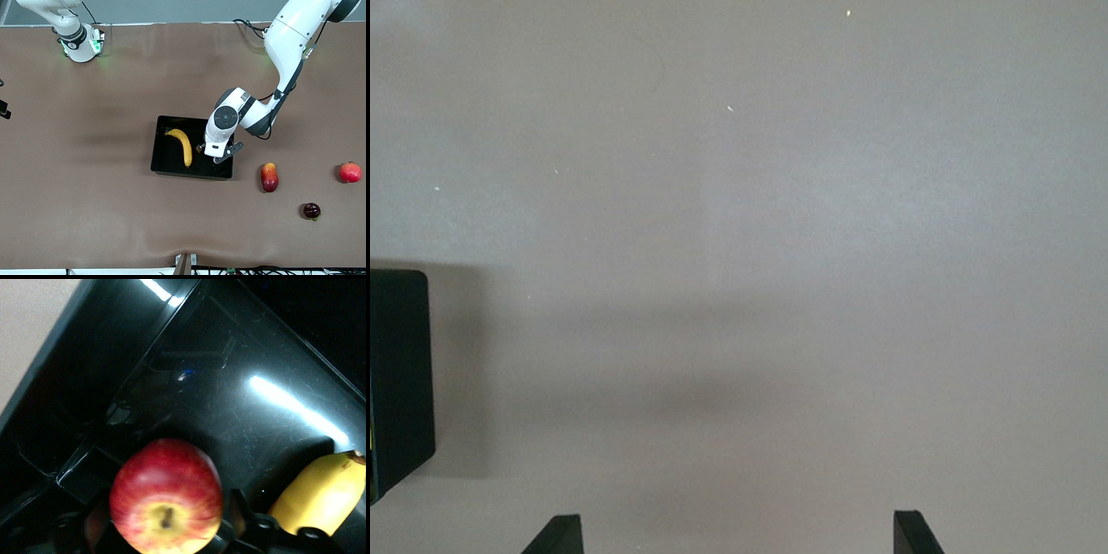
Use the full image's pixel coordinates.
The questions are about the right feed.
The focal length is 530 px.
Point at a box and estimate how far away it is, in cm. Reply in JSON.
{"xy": [403, 383], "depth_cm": 55.5}
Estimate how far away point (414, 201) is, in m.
0.585
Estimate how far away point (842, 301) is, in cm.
58.2
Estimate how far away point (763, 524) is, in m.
0.630
